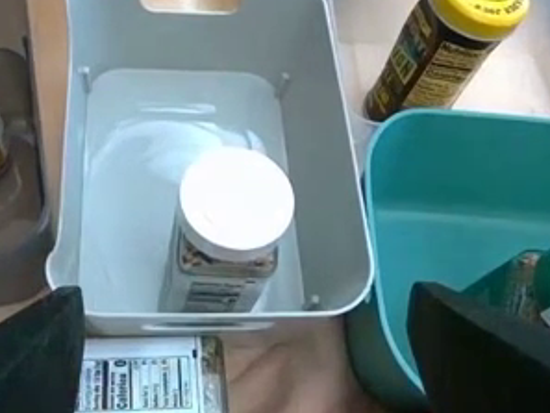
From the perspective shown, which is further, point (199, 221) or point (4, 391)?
point (199, 221)

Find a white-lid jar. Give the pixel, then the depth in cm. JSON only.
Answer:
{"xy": [230, 232], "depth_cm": 22.7}

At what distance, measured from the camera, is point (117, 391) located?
0.254m

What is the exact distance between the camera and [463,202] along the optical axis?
0.379 meters

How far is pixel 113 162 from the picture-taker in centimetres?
35.5

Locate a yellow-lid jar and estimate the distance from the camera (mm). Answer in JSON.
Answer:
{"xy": [443, 34], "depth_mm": 329}

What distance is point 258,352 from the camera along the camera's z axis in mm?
317

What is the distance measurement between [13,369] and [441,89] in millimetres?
328

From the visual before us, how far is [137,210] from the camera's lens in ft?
1.127

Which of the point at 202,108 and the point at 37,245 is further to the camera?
the point at 202,108

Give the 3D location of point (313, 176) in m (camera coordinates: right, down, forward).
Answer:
(0.020, -0.016, 0.343)

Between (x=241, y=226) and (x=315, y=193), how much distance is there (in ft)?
0.379

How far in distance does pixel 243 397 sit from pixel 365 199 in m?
0.116

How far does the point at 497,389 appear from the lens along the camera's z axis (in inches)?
3.35

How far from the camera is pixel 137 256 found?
33.0 cm

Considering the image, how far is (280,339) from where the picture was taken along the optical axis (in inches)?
12.59

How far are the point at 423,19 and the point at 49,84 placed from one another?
22.6 cm

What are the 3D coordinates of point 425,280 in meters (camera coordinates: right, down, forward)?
(0.084, 0.043, 0.359)
